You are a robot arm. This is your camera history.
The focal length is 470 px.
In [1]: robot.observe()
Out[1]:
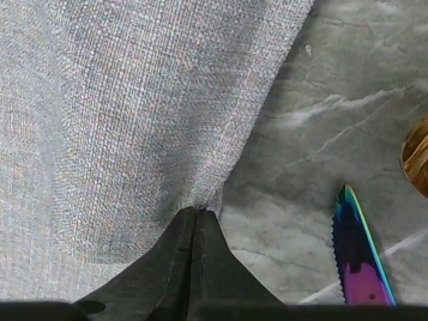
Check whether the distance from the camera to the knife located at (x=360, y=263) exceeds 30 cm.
no

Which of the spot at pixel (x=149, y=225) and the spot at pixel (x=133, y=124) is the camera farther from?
the spot at pixel (x=149, y=225)

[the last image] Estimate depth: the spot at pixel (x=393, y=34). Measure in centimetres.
approximately 13.1 cm

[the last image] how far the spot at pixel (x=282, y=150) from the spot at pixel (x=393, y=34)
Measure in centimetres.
approximately 5.0 cm

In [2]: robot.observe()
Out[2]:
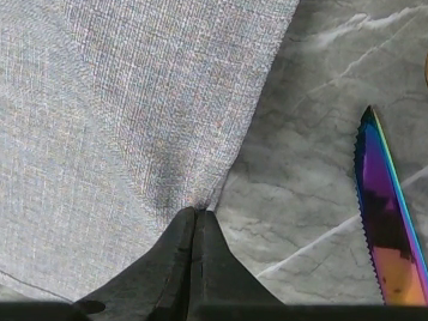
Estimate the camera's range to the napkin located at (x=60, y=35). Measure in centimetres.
approximately 17.6 cm

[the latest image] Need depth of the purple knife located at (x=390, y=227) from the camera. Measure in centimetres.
approximately 17.5 cm

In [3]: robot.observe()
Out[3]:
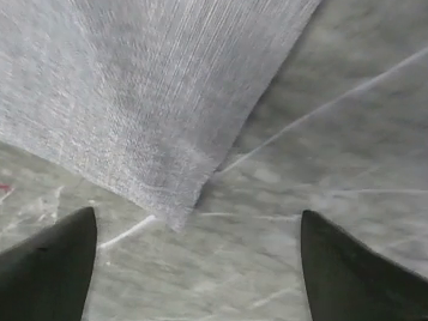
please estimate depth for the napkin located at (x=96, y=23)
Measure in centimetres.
approximately 16.1 cm

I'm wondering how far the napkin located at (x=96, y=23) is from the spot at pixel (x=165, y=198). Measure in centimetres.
approximately 8.1 cm

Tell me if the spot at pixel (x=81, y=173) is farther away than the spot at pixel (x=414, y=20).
yes

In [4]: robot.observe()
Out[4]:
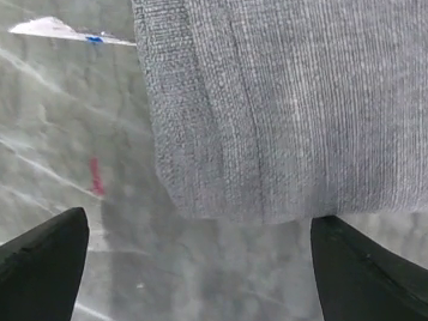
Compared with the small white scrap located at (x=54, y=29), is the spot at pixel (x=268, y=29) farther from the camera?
no

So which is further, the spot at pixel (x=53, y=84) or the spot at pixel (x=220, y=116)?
the spot at pixel (x=53, y=84)

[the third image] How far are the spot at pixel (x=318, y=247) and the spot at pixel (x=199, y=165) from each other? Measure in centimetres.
approximately 8.1 cm

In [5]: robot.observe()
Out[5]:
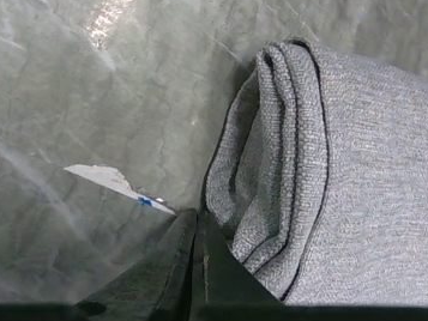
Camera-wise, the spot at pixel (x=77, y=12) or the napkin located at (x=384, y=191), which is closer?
the spot at pixel (x=77, y=12)

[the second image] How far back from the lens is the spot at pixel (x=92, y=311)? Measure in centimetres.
approximately 7.2 cm

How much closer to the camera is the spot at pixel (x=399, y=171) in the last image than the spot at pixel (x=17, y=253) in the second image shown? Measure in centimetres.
9.2 cm

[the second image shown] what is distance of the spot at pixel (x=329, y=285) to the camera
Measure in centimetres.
approximately 20.2 cm

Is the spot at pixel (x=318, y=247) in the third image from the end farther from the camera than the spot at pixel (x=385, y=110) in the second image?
no

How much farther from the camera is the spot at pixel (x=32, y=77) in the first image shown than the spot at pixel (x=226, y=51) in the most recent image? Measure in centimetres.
2.8 cm

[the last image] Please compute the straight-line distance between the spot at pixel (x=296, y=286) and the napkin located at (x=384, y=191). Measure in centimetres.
approximately 4.4 cm

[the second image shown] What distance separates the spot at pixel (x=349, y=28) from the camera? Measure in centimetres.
approximately 14.8 cm

